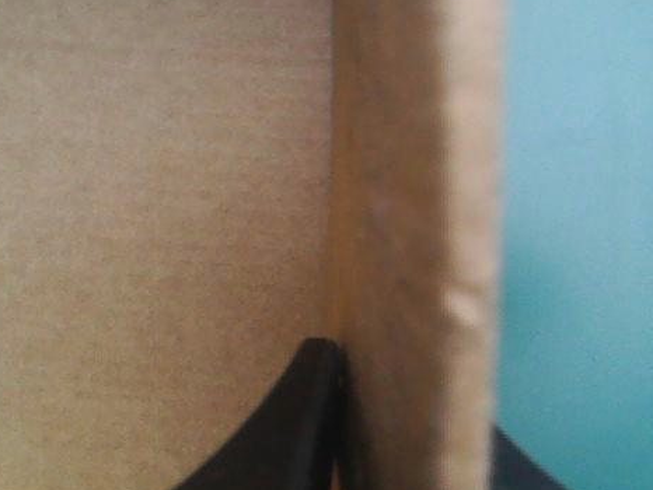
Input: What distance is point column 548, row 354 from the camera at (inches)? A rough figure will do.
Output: roughly 6 in
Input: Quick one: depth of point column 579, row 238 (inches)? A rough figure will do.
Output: roughly 6 in
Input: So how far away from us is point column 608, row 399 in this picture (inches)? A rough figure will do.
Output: roughly 6 in
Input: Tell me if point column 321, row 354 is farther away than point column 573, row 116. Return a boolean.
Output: false
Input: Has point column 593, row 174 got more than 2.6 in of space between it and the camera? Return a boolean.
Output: true
